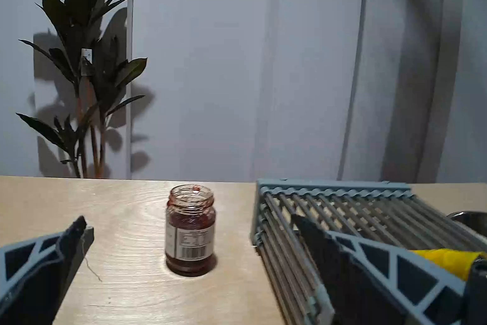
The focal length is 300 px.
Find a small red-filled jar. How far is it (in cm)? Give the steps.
Location: (190, 213)
Edge pixels: (190, 184), (190, 275)
Apparent size = 275 - 184 = 91 px
Physical size: about 10.5 cm
Depth = focal length * physical size / apparent size = 300 * 10.5 / 91 = 34.6 cm
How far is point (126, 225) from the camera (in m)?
0.44
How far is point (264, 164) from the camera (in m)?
1.82
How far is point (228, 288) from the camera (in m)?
0.32
